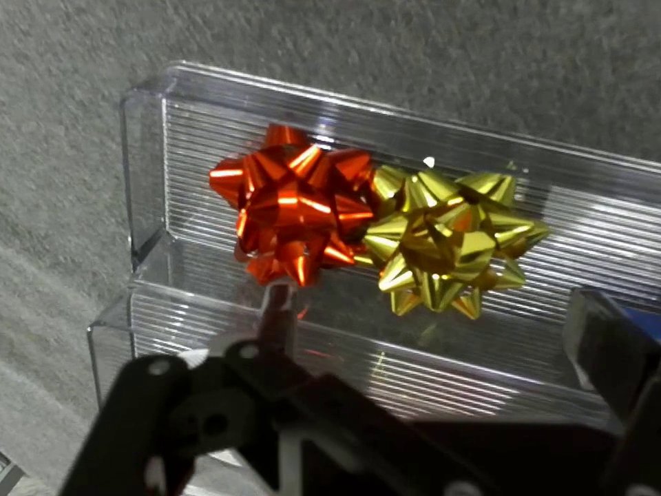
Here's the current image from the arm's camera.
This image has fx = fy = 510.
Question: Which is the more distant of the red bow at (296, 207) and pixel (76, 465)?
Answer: red bow at (296, 207)

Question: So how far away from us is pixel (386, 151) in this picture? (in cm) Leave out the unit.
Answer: 19.8

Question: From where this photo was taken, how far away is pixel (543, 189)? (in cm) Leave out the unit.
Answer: 19.3

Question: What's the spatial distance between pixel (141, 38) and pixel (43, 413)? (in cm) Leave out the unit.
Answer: 27.5

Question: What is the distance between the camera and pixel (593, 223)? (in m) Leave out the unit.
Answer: 0.195

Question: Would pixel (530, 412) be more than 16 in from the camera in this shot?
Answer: No

